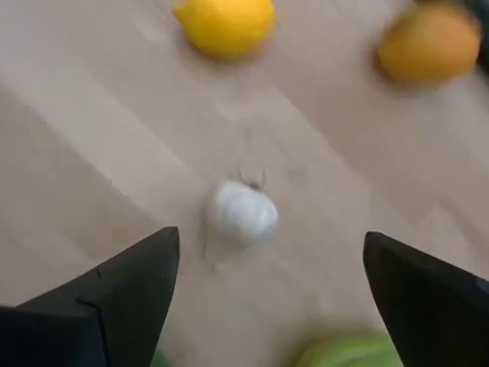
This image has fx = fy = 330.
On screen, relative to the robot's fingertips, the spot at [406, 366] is lower.
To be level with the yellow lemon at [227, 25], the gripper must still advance 144 millimetres.
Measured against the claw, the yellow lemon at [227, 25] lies left.
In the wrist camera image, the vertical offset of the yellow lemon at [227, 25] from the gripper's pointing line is 78 millimetres up.
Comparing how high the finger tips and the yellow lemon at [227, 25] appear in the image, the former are lower.
